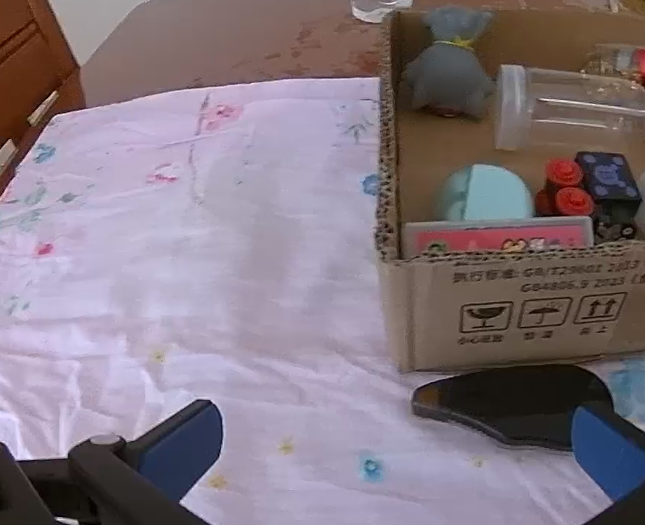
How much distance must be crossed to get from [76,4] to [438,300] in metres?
1.48

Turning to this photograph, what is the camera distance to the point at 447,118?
0.35 m

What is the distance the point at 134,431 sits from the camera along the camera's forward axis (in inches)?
9.26

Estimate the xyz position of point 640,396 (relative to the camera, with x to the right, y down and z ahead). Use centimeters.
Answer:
(14.3, 6.1, 21.4)

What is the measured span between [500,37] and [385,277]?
0.26 m

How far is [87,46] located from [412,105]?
4.441 feet

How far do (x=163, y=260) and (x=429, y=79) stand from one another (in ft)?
0.64

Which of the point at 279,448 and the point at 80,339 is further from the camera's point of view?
the point at 80,339

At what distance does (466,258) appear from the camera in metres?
0.18

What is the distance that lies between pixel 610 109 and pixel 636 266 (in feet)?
0.48

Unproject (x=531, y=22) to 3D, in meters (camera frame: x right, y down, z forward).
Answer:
(0.145, -0.174, 0.346)

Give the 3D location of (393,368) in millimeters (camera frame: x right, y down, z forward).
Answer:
(32, 48, 244)

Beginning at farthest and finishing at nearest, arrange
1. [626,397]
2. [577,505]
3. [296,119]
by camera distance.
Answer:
[296,119]
[626,397]
[577,505]

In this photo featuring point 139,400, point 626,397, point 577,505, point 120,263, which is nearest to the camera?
point 577,505

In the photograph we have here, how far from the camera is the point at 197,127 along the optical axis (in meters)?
0.40

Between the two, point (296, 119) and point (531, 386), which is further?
point (296, 119)

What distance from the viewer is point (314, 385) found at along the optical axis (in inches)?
9.58

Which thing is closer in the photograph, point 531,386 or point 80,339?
point 531,386

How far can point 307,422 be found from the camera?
0.760ft

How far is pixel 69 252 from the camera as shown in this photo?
0.32 metres

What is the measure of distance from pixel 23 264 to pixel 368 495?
0.862 ft

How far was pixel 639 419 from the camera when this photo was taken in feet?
0.68

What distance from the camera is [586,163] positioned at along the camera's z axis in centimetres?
25.7
